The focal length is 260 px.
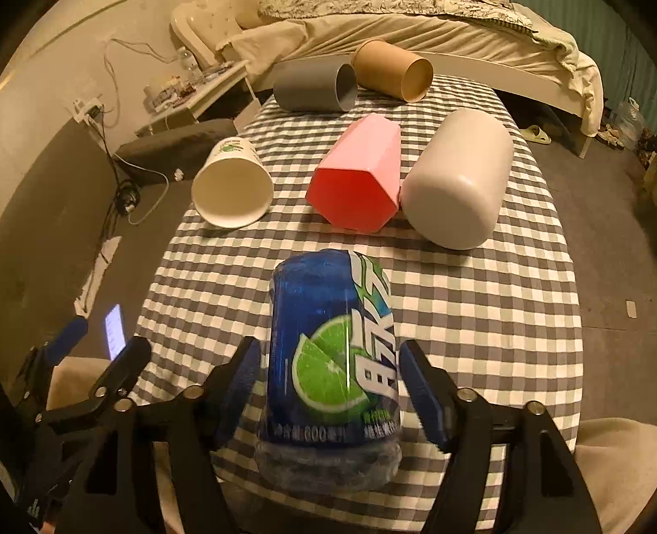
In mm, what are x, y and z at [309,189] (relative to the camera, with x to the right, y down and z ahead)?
(-14, -55, 180)

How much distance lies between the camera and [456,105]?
0.277 meters

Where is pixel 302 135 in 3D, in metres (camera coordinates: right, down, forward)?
(-0.033, -0.164, 0.291)

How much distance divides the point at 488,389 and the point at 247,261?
20.6 centimetres

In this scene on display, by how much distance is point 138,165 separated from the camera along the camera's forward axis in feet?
2.236

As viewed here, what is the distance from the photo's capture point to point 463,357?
5.53 inches

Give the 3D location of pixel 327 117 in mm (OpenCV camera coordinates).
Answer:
(-2, -198, 301)

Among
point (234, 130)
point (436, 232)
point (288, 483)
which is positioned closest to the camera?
point (288, 483)

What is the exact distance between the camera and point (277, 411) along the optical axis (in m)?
0.090

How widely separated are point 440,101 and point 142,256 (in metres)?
0.741

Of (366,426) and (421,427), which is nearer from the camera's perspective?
(366,426)

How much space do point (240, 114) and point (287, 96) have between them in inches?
37.21

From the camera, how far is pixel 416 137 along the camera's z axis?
0.250 meters

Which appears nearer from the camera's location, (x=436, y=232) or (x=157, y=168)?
(x=436, y=232)

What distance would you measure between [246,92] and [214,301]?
126.0 cm

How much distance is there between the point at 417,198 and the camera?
0.500ft

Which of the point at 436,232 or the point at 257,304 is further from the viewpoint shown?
the point at 257,304

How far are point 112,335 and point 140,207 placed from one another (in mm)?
455

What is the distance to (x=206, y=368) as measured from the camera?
0.561 ft

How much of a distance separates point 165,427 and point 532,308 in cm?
21.8

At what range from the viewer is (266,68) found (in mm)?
970

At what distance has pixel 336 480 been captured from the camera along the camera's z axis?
0.240 feet

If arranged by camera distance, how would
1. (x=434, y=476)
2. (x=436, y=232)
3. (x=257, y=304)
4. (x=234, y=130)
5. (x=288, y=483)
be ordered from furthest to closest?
(x=234, y=130) > (x=257, y=304) > (x=436, y=232) > (x=434, y=476) > (x=288, y=483)
